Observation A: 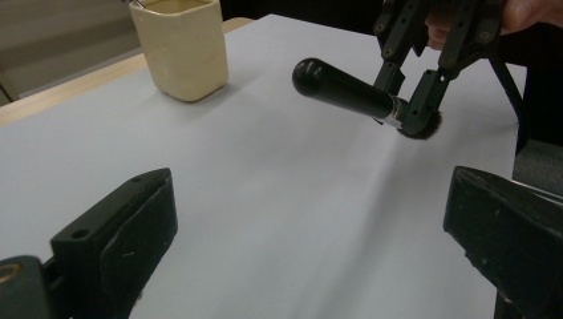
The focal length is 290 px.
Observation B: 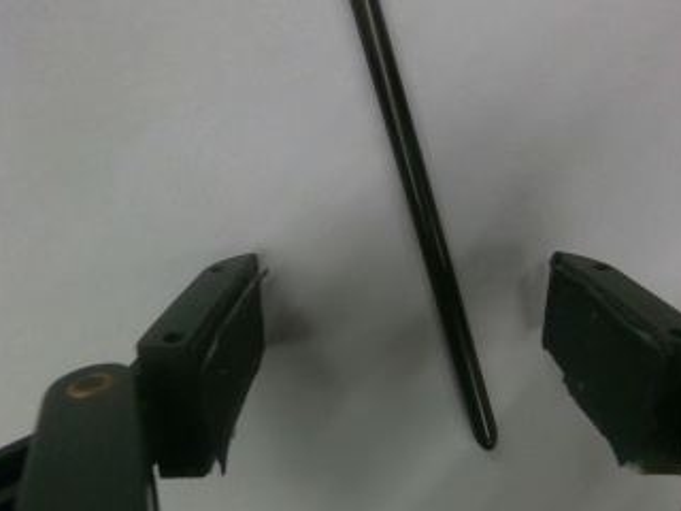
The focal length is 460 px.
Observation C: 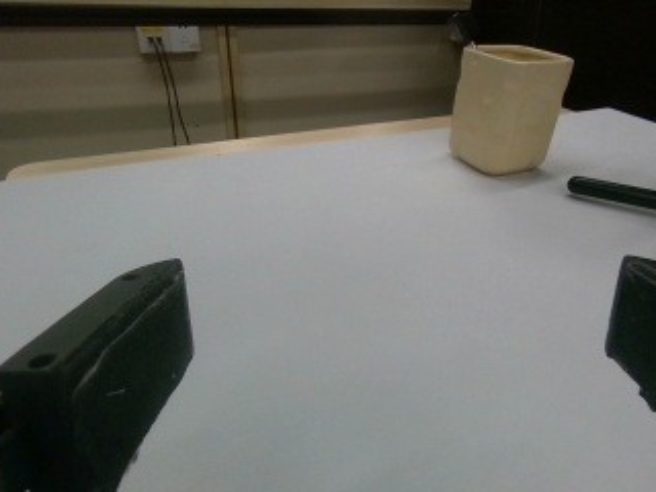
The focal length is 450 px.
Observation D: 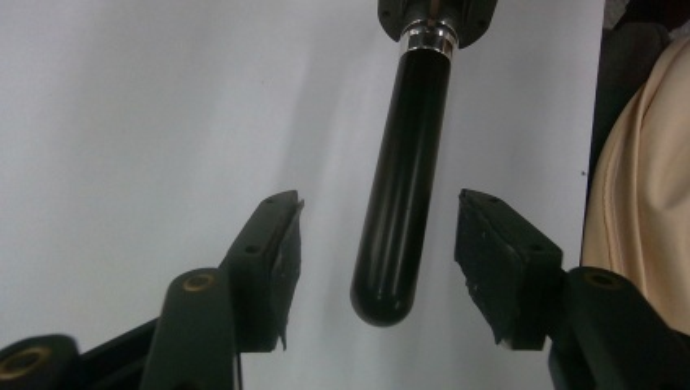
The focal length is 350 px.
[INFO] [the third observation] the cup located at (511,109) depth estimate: 39 centimetres
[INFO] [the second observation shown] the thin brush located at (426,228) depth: 10 centimetres
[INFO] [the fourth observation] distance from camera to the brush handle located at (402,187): 9 centimetres
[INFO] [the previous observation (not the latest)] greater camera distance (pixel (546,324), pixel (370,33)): pixel (370,33)
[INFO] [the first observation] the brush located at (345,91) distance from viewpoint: 13 centimetres
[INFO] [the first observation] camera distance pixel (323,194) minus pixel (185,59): -7 centimetres
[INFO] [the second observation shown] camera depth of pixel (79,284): 11 centimetres
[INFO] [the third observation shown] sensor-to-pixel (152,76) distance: 137 centimetres
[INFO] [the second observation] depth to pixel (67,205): 10 centimetres
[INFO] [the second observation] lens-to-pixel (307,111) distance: 10 centimetres
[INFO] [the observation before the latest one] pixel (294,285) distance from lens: 28 centimetres
